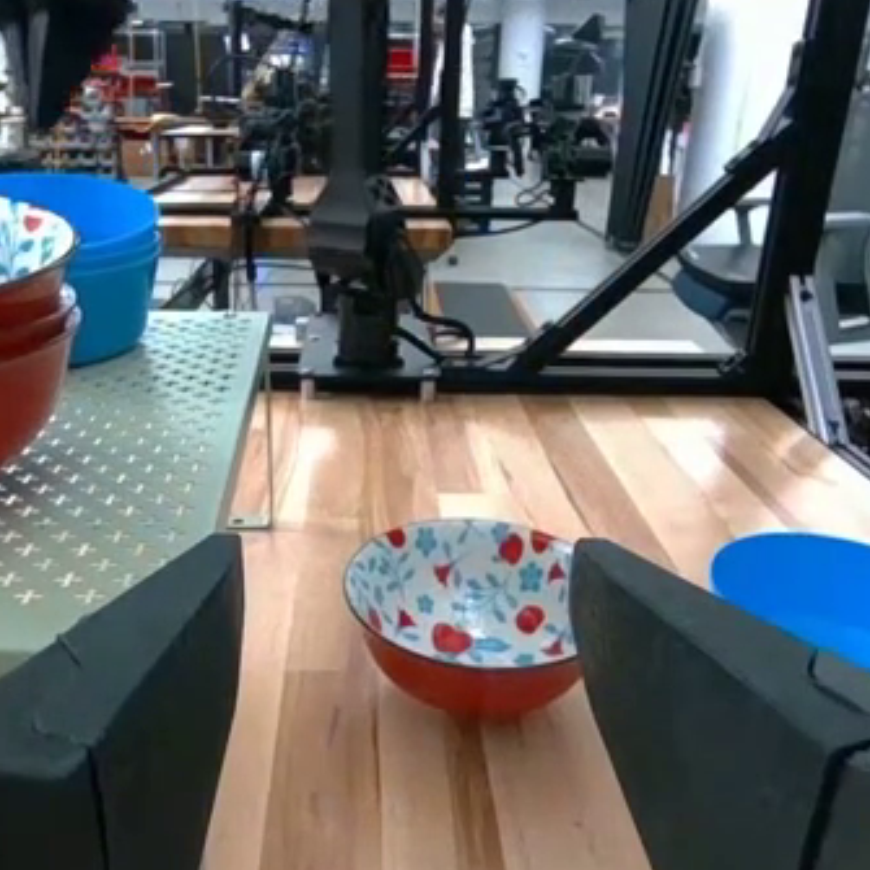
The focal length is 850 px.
**Fingertips: closer than 8 inches to the floral bowl at pixel column 458, row 583?**
No.

**Forward distance along the gripper's axis, fingertips to the round blue bowl at pixel column 868, row 606? A rough figure will do.**
11 inches.

**Is the round blue bowl at pixel column 868, row 606 left or right of the robot hand?**
Right.

